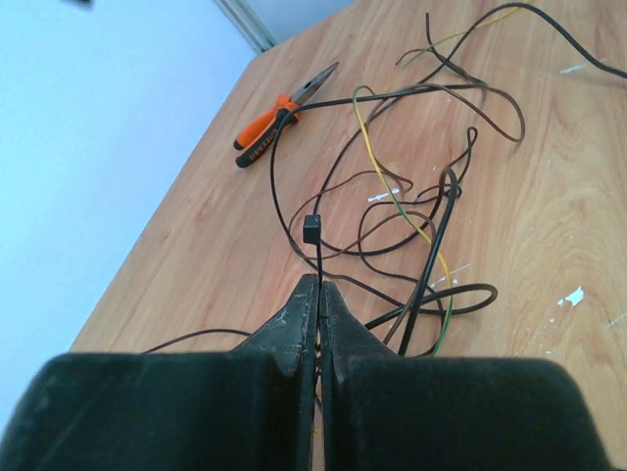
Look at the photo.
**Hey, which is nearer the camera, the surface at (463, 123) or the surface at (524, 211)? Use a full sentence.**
Of the surface at (463, 123) and the surface at (524, 211), the camera is closer to the surface at (524, 211).

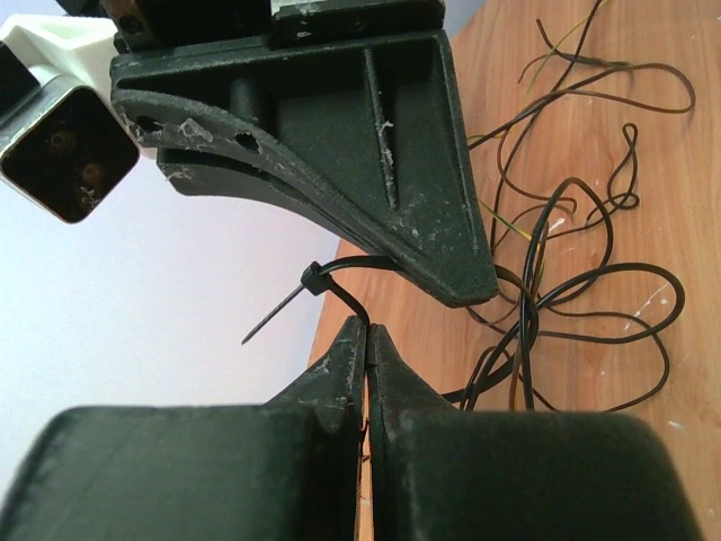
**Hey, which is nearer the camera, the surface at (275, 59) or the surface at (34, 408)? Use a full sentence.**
Of the surface at (275, 59) and the surface at (34, 408), the camera is closer to the surface at (275, 59).

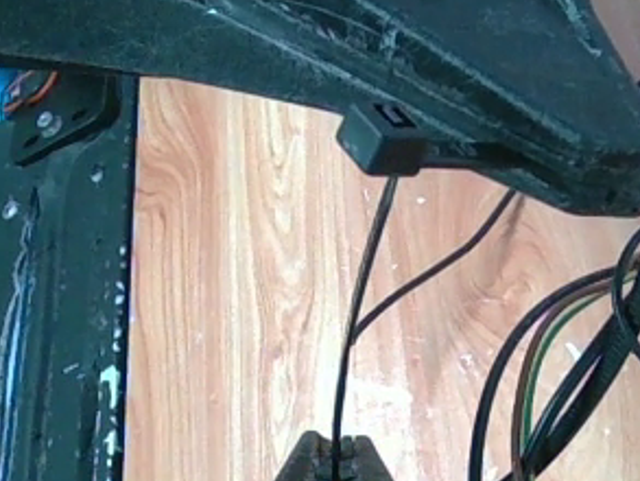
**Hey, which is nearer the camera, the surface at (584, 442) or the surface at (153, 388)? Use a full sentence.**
Of the surface at (584, 442) and the surface at (153, 388), the camera is closer to the surface at (584, 442).

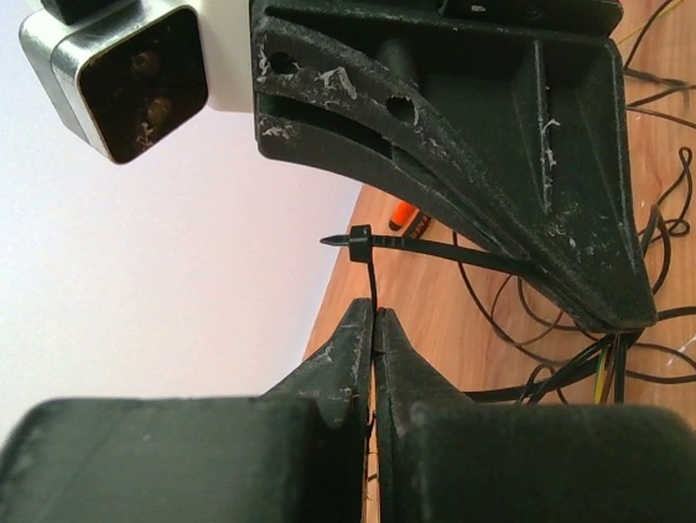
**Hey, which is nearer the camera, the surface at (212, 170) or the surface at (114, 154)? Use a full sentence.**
Of the surface at (212, 170) and the surface at (114, 154), the camera is closer to the surface at (114, 154).

